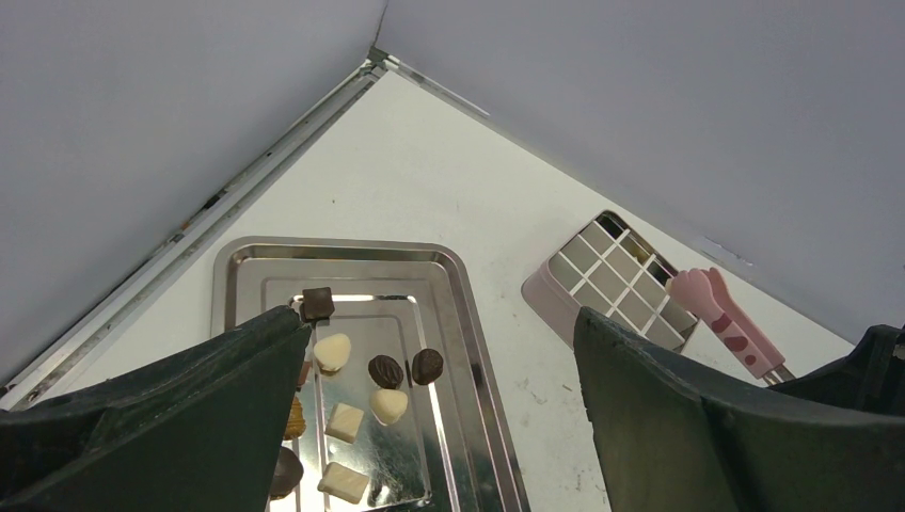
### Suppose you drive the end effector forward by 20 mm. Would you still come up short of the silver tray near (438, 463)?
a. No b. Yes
b.

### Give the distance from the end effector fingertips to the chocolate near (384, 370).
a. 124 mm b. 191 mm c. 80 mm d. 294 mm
d.

